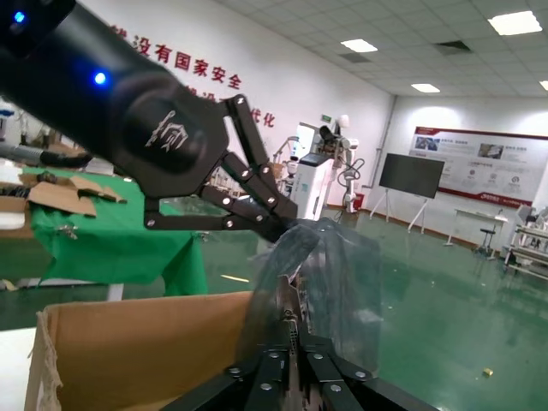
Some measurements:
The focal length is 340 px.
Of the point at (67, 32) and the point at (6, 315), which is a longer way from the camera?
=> point at (6, 315)
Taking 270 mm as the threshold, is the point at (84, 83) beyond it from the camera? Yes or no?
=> No
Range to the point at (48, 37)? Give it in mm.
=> 161
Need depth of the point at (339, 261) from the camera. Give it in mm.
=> 196
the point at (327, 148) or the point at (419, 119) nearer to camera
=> point at (327, 148)
